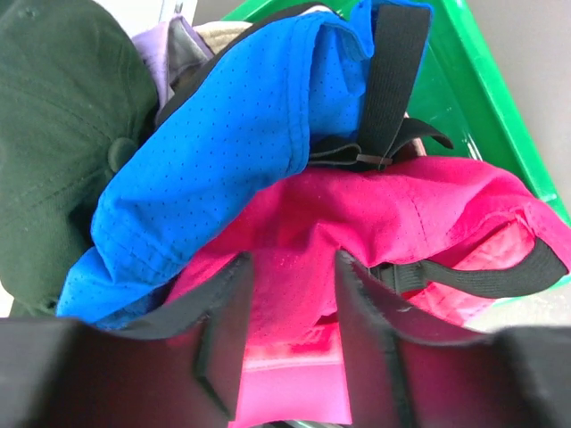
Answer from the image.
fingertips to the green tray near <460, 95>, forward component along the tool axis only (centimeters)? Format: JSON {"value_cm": 13.3}
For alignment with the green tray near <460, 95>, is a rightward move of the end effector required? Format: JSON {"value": true}
